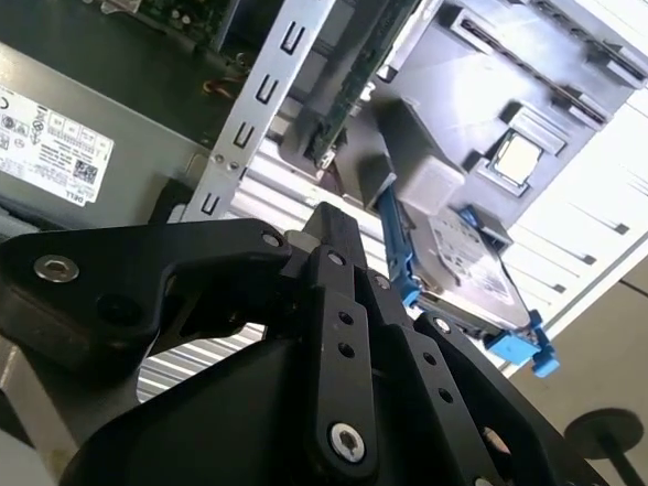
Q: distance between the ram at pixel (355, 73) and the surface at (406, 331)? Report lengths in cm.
Roughly 22.7 cm.
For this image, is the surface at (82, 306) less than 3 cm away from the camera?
No.
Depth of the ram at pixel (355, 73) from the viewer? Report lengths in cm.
Roughly 28.4 cm.
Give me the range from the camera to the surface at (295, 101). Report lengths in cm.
Roughly 34.3 cm.
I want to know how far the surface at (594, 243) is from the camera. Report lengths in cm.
Roughly 41.3 cm.
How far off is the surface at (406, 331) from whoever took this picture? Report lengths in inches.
Roughly 3.9 in.
